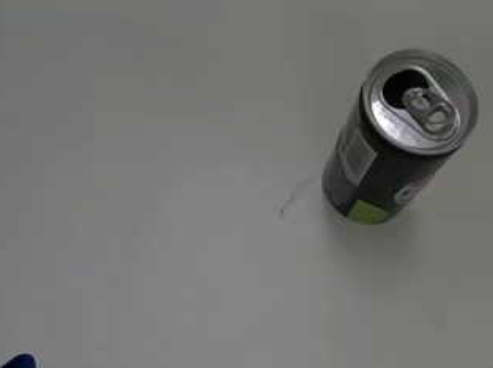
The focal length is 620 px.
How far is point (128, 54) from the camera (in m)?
0.364
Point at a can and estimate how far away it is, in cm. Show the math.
Location: (399, 139)
Endpoints: (356, 102), (435, 174)
Span in pixels = sqrt((435 - 356)**2 + (174 - 102)**2) = 107 px
Physical span ~ 5.0 cm
Depth = focal length * physical span / span in pixels = 620 * 5.0 / 107 = 29.0 cm
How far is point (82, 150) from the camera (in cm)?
33.8
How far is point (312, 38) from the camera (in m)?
0.391
